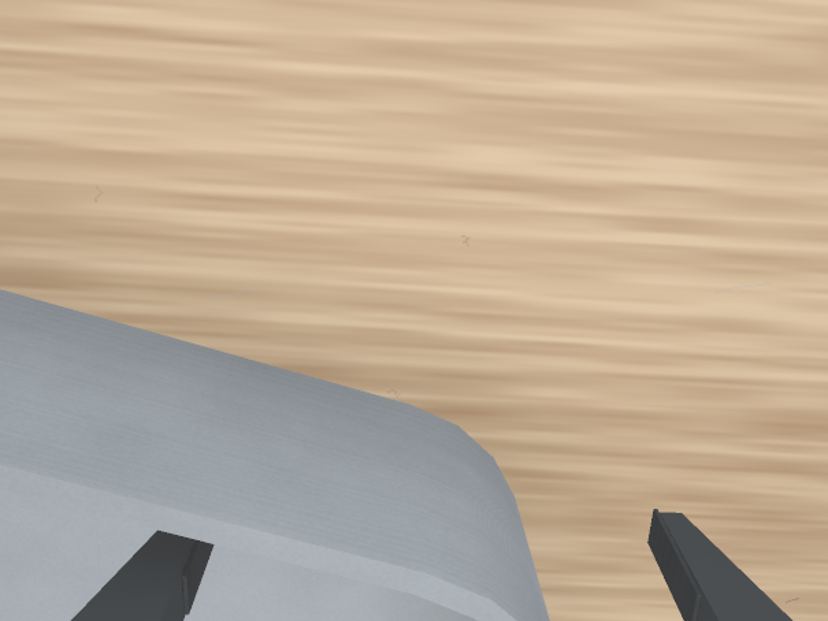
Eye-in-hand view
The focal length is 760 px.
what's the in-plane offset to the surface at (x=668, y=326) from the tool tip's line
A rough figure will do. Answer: right 0.06 m, up 0.03 m
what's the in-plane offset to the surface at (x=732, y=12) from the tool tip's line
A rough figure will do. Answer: right 0.06 m, up 0.10 m
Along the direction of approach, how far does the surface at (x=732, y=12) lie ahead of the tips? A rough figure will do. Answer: 0.04 m
